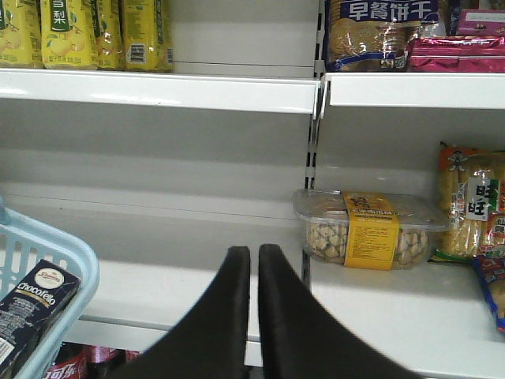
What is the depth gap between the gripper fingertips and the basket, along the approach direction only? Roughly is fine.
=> 26 cm
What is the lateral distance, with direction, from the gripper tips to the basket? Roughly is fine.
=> 23 cm left
